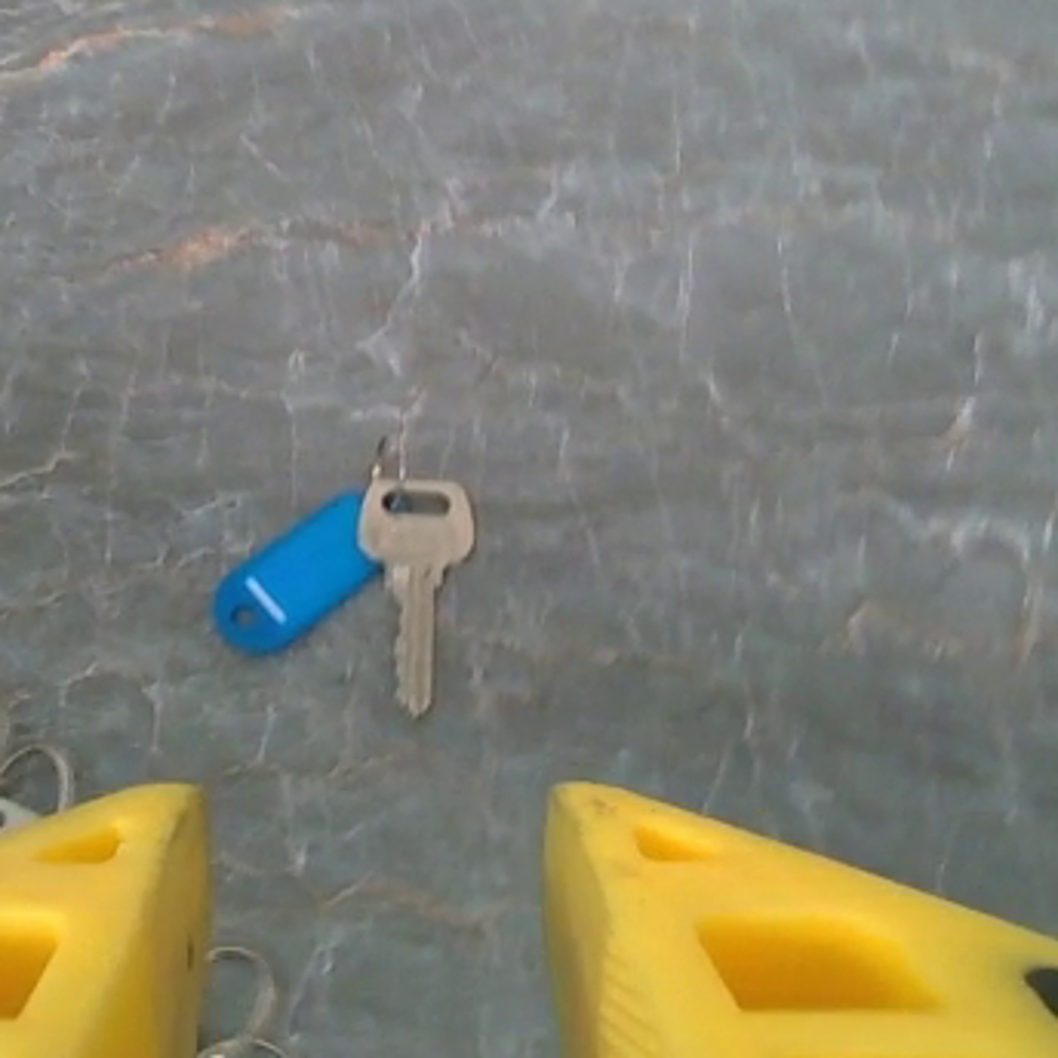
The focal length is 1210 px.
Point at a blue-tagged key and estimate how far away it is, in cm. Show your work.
Position in the image: (272, 598)
Edges: (222, 636), (354, 540)
Span in the image = sqrt((354 - 222)^2 + (636 - 540)^2) = 163 px
True span: about 3.5 cm
Depth = focal length * true span / span in the image = 1210 * 3.5 / 163 = 26.0 cm
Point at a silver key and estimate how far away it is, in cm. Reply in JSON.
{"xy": [413, 527], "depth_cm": 26.5}
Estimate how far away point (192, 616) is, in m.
0.265
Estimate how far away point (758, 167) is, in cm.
31.8
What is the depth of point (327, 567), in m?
0.262
